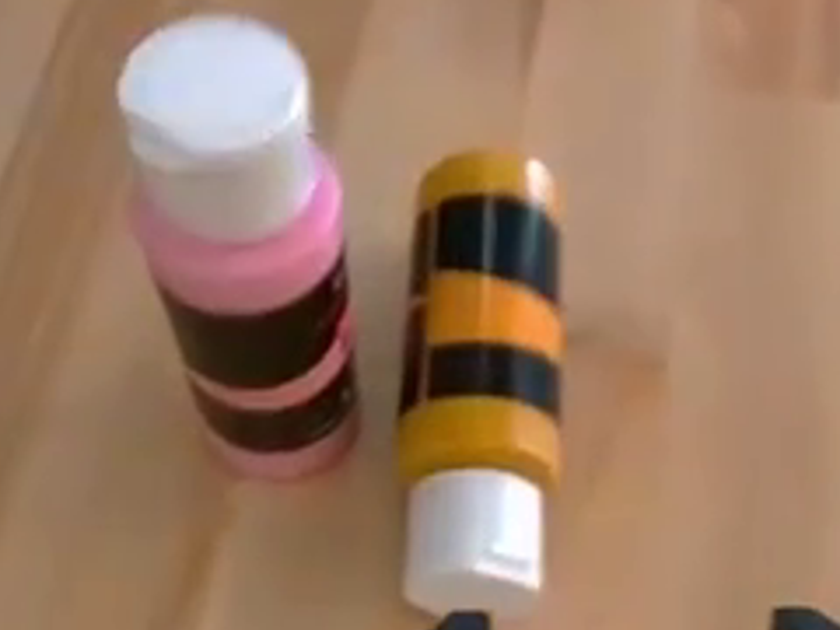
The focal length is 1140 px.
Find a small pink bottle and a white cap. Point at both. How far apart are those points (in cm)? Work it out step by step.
Small pink bottle: at (239, 187), depth ≈ 17.0 cm
White cap: at (215, 85), depth ≈ 16.5 cm
Gap in the image plane ≈ 1.4 cm
Depth gap = 17.0 − 16.5 = 0.5 cm
Straight-line distance = √(gap in the image plane² + depth gap²) = √(1.4² + 0.5²) = 1.5 cm
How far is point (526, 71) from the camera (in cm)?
30.6
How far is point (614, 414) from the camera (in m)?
0.26
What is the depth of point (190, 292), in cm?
18.8
